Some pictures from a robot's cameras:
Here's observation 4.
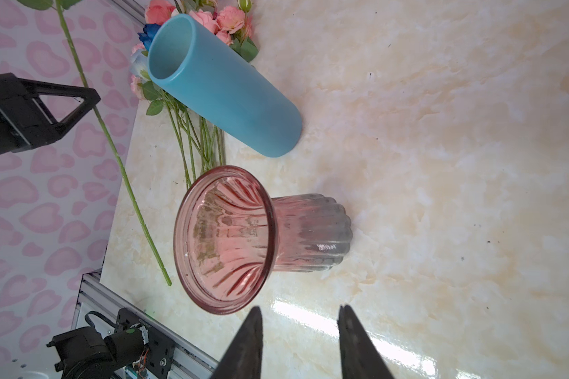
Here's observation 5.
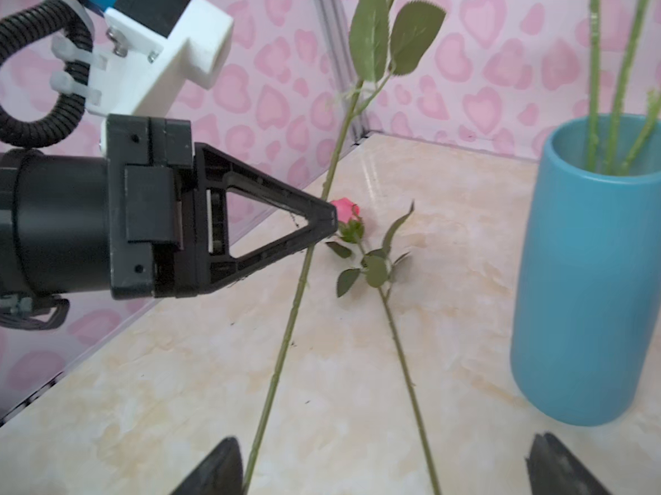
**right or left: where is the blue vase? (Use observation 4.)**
left

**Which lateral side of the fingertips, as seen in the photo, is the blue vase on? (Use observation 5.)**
right

